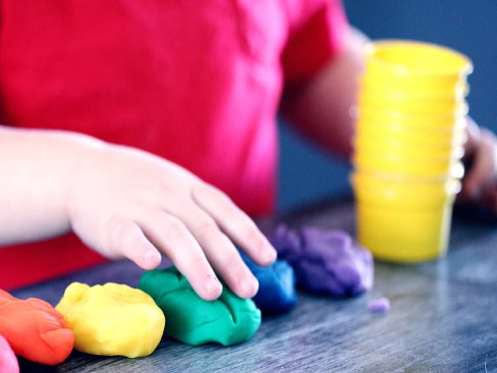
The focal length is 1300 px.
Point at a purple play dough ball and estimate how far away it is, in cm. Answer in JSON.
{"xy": [325, 260], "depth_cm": 67.1}
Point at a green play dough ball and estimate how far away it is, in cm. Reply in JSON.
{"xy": [200, 311], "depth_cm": 60.4}
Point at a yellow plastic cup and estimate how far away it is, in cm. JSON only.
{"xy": [410, 135], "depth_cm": 72.0}
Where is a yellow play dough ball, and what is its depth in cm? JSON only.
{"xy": [111, 319], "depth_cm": 58.8}
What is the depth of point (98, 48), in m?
0.782
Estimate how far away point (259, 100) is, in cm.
86.4
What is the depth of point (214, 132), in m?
0.833
